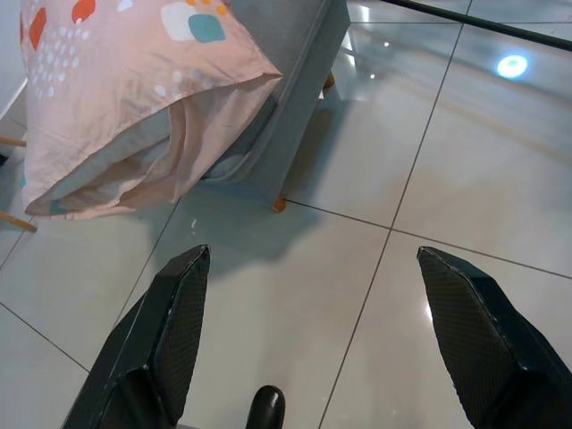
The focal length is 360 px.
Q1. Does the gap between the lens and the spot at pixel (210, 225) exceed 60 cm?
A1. yes

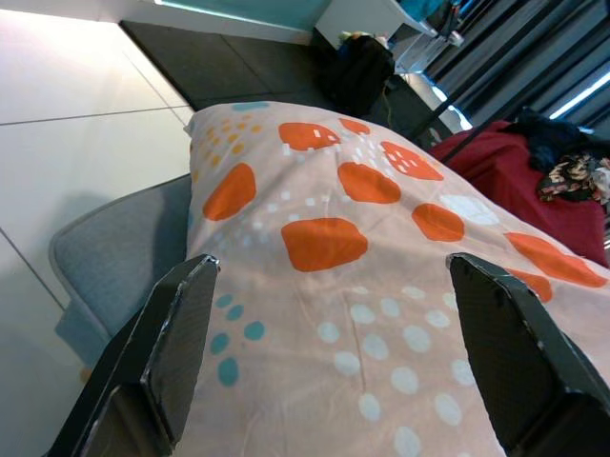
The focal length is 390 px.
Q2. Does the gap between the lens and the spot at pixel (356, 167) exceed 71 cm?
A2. no

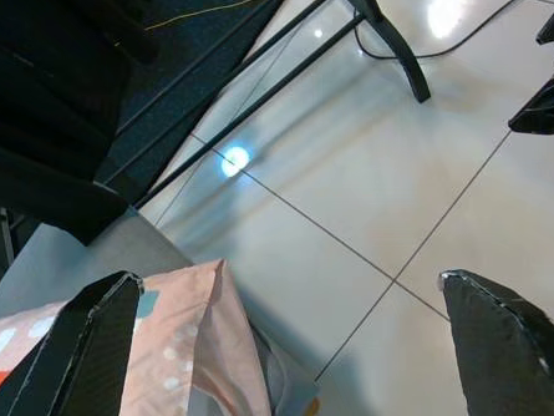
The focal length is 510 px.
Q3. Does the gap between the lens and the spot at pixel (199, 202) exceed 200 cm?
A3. no

